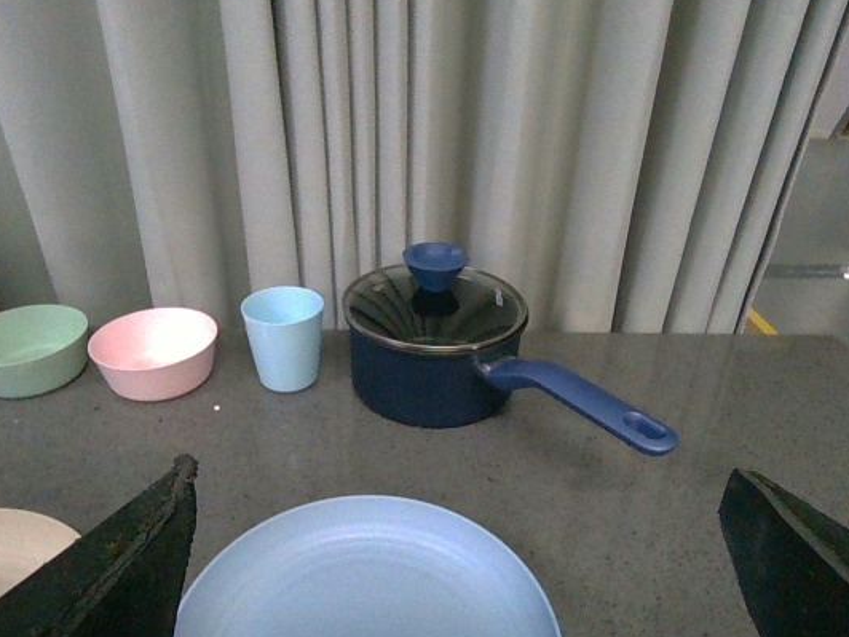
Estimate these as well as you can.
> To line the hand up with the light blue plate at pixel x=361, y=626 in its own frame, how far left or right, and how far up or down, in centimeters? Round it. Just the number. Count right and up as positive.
-3, -28
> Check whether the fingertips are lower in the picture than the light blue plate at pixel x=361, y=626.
no
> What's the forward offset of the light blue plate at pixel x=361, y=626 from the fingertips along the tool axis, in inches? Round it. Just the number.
7
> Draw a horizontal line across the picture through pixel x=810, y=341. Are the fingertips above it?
no
